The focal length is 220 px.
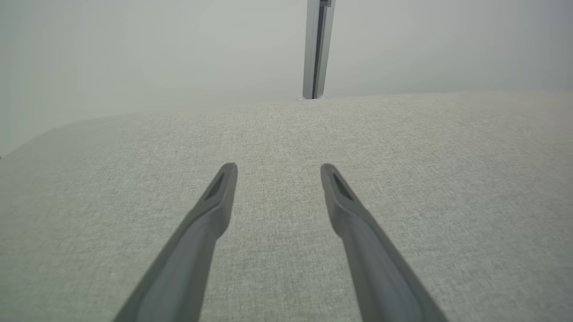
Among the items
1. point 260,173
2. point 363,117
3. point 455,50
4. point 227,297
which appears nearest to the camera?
point 227,297

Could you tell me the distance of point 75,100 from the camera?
57.7cm

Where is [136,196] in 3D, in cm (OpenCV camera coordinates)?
(-13.1, 3.9, 18.8)

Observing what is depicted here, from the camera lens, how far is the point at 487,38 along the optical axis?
59.7 centimetres

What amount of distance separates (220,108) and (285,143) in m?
0.160

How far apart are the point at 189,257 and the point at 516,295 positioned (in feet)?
0.609

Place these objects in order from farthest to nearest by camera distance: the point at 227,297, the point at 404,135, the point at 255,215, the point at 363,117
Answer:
the point at 363,117
the point at 404,135
the point at 255,215
the point at 227,297

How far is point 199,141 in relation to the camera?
0.260 meters

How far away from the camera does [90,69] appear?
0.534 metres

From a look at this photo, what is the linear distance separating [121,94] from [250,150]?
1.824 feet

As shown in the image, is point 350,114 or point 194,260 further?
point 350,114

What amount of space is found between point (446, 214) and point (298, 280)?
12.6 cm

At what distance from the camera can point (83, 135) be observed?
293mm

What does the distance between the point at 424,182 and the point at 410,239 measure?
0.066 meters

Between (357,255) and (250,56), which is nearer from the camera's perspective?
(357,255)

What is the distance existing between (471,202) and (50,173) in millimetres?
410

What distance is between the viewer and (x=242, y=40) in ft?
1.772

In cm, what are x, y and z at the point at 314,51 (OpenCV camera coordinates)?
(7.5, -26.8, 58.2)

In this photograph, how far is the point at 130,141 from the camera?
0.268 metres

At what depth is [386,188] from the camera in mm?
190

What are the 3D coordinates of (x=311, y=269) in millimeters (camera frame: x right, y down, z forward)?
(16, 74, 138)

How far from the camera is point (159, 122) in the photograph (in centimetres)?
31.5

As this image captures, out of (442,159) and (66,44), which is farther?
(66,44)
